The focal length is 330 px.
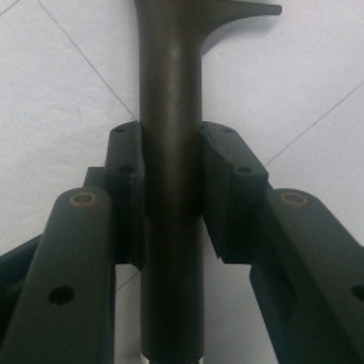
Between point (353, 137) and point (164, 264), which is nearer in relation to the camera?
point (164, 264)

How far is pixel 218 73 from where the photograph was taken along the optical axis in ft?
0.36

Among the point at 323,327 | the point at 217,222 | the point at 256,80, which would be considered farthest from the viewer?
the point at 256,80

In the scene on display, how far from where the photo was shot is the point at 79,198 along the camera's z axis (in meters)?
0.08

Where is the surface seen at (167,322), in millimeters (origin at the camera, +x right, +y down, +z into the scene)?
(-4, 39, 92)

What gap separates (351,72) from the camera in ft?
0.39

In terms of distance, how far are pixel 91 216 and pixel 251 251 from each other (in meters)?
0.04

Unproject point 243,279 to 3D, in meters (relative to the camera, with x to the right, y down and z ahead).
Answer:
(0.021, 0.033, 0.114)

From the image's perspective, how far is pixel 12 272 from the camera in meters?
0.07

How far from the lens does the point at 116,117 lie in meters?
0.11

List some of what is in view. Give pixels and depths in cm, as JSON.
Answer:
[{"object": "handle", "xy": [171, 152], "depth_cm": 9.0}]

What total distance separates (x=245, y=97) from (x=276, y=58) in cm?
1.7

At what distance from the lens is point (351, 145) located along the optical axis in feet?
0.39

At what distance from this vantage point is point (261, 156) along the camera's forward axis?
114mm

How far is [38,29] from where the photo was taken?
0.333 feet

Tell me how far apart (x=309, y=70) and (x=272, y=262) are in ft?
0.24

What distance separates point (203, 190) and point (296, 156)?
0.131 feet

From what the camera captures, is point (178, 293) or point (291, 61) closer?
point (178, 293)
